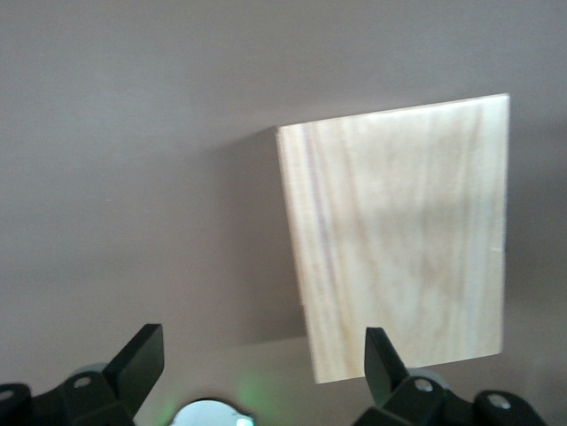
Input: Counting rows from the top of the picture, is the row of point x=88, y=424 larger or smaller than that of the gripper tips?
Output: Larger.
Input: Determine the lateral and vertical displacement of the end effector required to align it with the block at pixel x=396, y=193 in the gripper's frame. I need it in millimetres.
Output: 139 mm to the right, 69 mm up.
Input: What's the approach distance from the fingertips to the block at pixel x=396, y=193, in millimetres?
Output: 244 mm.
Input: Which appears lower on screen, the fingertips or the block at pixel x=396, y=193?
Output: The fingertips.
